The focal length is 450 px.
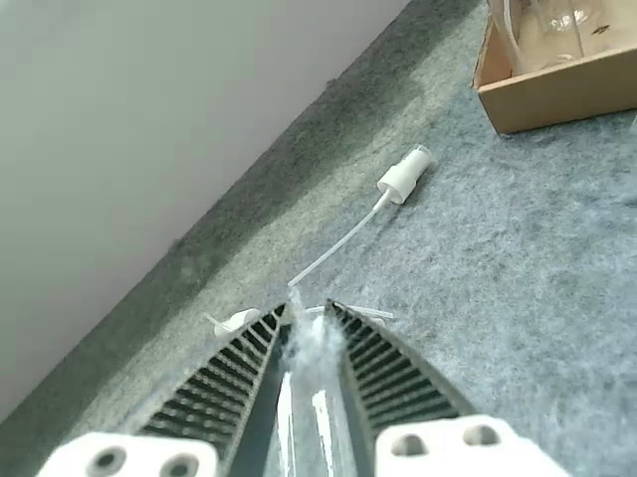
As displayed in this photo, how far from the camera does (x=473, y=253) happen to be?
0.261m

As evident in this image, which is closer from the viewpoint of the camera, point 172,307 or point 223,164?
point 172,307

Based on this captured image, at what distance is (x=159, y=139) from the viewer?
437mm

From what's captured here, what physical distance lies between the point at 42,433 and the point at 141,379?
0.452 ft

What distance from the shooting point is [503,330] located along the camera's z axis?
22.6 centimetres

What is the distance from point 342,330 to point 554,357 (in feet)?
0.446

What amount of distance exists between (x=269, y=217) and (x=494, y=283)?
0.222 metres

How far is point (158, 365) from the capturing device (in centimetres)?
38.0

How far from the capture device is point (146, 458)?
72 millimetres

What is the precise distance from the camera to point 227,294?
381 mm

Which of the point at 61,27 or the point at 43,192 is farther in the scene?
the point at 43,192

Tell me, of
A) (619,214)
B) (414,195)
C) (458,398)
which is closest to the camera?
(458,398)

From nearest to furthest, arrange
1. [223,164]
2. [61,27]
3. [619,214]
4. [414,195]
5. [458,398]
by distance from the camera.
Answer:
[458,398], [619,214], [414,195], [61,27], [223,164]

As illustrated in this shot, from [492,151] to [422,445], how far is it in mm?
258

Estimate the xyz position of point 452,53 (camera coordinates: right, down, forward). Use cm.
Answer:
(11.5, -15.7, 38.6)

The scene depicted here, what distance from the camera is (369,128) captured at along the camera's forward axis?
0.396m

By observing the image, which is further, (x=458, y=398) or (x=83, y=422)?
(x=83, y=422)

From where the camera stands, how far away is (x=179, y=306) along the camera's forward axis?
41.3 centimetres

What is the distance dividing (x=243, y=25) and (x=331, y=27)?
0.093 meters

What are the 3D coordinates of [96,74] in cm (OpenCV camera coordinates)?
(-19.2, -14.1, 39.1)

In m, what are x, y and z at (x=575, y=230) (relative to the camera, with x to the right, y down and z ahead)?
(0.133, -0.004, 0.233)

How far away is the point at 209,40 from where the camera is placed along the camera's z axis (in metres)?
0.417

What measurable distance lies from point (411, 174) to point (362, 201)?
0.051 m
